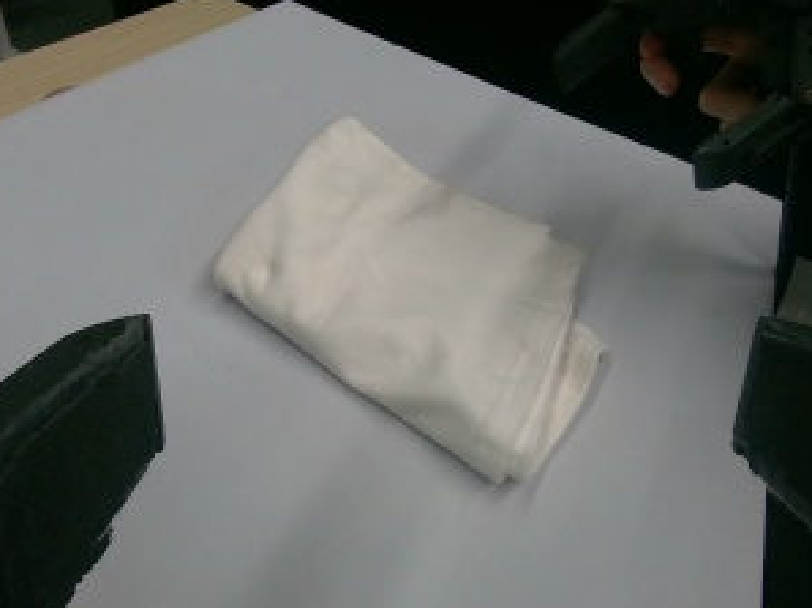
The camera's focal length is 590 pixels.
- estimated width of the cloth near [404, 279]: 19.4 centimetres
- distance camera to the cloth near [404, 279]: 31.5 centimetres
